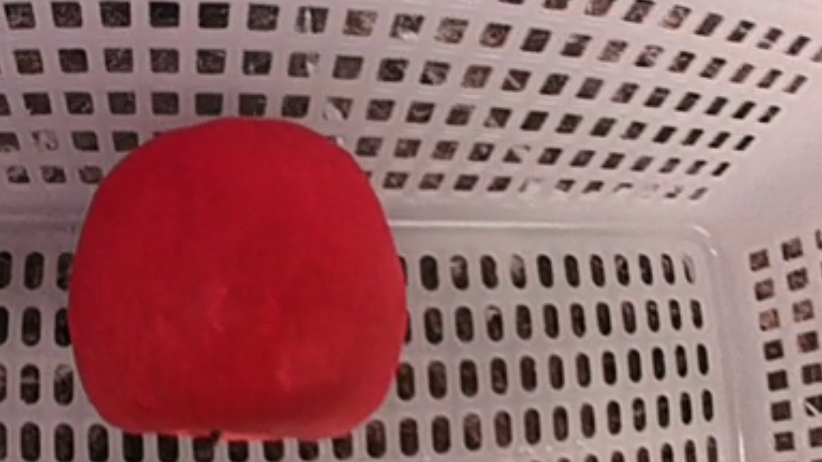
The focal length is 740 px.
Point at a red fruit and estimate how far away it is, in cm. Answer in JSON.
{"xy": [239, 304], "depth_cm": 12.9}
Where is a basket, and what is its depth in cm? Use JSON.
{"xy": [687, 179], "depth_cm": 22.2}
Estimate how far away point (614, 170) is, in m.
0.213
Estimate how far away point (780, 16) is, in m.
0.162
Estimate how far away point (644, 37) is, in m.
0.166
